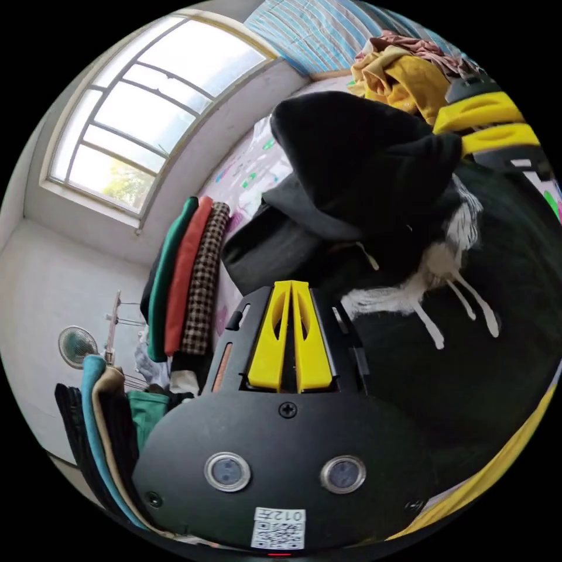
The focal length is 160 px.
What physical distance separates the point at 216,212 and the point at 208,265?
22.1 centimetres

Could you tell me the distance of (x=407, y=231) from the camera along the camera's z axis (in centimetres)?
18.8

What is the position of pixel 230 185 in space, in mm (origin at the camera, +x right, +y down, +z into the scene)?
(-288, -551, 775)

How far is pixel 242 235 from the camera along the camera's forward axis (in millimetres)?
355

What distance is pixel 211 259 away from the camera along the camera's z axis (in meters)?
0.472

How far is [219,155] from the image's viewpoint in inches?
47.23

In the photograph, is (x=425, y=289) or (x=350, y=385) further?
(x=425, y=289)

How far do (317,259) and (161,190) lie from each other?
1.814 m

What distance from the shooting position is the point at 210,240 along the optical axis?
0.484m

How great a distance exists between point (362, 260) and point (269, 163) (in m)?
0.585

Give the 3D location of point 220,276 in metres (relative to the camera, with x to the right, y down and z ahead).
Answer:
(-0.192, -0.029, 0.482)

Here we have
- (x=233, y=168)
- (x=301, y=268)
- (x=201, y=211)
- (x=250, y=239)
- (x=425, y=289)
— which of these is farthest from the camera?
(x=233, y=168)

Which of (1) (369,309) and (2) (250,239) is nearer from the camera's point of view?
(1) (369,309)

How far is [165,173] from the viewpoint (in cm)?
108.6

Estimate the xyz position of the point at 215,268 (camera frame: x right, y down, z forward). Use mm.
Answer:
(-210, -55, 482)

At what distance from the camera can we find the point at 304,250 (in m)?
0.250

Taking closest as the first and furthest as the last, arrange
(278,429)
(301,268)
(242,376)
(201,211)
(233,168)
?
(278,429) < (242,376) < (301,268) < (201,211) < (233,168)

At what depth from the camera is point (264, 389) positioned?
0.199ft

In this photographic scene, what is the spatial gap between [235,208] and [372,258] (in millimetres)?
568

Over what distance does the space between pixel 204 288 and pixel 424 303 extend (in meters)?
0.482

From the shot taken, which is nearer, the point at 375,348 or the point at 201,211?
the point at 375,348

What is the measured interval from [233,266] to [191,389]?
33.5cm

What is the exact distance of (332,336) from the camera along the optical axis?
0.080 m
